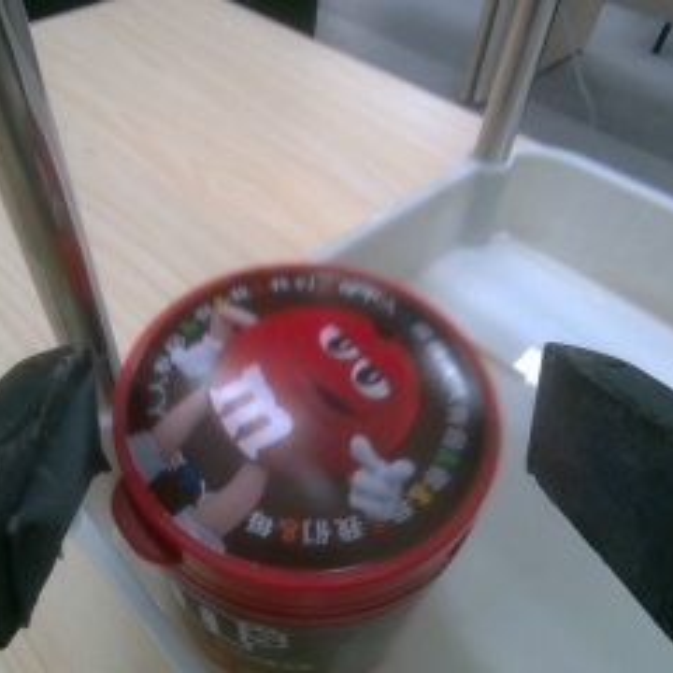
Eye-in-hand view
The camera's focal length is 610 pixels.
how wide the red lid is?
6.0 cm

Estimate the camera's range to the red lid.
9.9 cm

